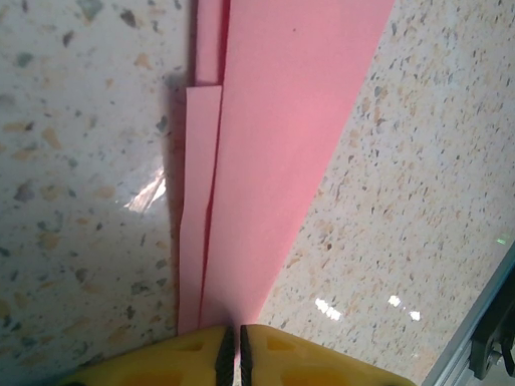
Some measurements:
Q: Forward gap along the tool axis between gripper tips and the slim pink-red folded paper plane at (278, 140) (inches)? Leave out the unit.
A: 0.5
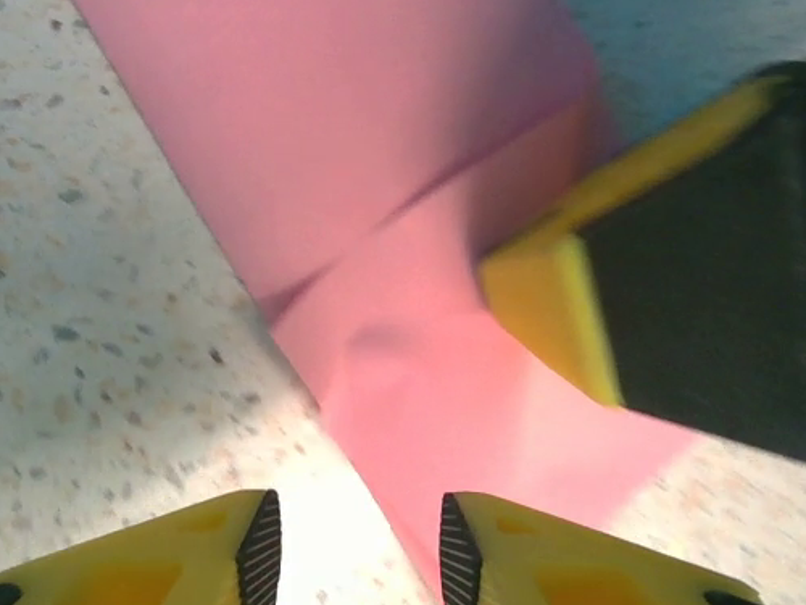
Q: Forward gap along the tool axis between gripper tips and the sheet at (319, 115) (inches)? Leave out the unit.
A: 2.7
